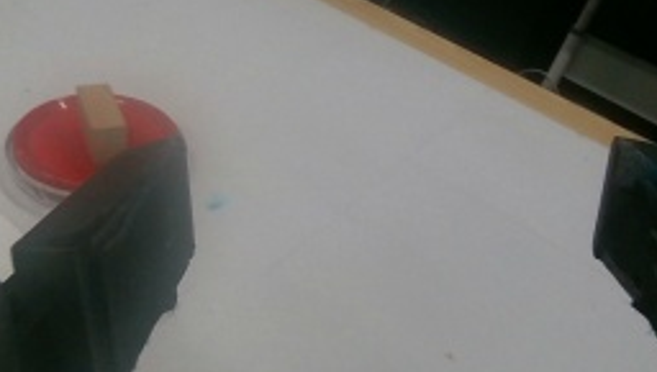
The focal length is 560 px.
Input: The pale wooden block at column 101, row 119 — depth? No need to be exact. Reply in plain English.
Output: That's 0.25 m.
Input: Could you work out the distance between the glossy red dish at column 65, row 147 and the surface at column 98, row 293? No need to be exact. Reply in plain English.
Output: They're about 0.22 m apart.
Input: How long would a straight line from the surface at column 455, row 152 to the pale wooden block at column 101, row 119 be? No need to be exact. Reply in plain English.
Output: Estimated: 0.22 m.
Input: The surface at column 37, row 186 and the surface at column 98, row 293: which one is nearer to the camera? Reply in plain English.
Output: The surface at column 98, row 293 is closer to the camera.
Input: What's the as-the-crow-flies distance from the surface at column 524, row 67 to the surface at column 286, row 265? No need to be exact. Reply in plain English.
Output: Somewhere around 1.71 m.
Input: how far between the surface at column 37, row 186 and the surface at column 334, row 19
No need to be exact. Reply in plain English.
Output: Looks like 0.31 m.
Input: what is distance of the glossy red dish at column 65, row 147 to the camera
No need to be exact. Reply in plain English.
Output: Approximately 0.27 m.
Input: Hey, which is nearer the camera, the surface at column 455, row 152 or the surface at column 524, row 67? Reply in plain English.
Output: The nearer one is the surface at column 455, row 152.
